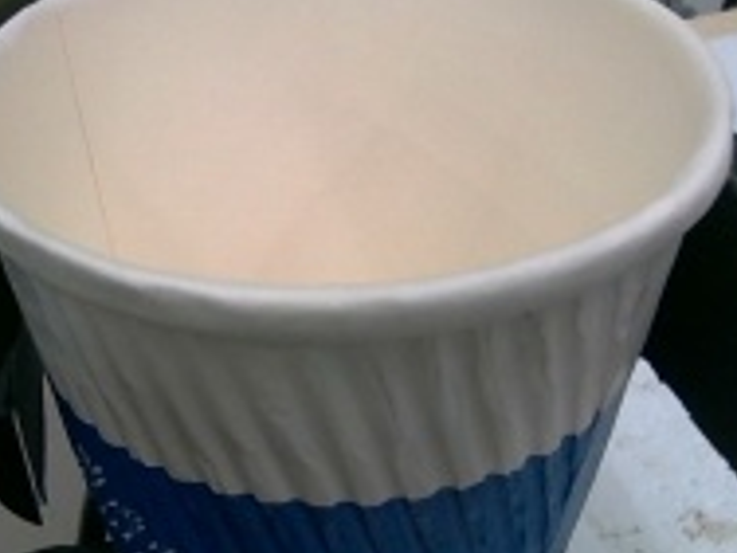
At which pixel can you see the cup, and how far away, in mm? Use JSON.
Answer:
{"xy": [339, 390], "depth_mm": 66}

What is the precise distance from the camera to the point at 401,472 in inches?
2.92

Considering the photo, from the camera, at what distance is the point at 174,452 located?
0.246 feet

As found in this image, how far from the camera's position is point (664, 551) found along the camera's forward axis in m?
0.30

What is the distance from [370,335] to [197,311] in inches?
0.49

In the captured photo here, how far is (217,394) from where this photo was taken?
0.220 ft

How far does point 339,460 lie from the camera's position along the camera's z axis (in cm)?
7.2

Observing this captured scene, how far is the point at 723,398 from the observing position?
9.5 cm

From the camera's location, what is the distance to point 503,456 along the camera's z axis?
77 mm

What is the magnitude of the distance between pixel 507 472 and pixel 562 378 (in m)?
0.01

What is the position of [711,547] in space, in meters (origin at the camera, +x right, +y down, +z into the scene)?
(0.110, 0.087, 0.303)

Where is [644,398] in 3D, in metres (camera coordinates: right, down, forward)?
(0.107, 0.047, 0.359)

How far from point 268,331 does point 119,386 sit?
0.061ft

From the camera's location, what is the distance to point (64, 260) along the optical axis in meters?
0.06
